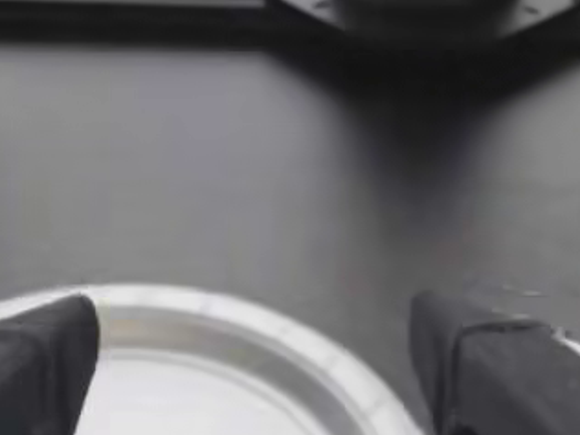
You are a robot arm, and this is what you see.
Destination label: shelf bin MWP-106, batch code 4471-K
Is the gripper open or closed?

The gripper is open, with its two fingers spread apart.

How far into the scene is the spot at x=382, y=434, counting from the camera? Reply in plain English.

Around 439 millimetres.

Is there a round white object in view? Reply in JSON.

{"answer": true}

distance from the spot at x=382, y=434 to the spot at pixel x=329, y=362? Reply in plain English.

Roughly 43 millimetres in a straight line.

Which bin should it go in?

It should go in shelf bin MWP-106.

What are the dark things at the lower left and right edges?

They are the gripper's two fingers.

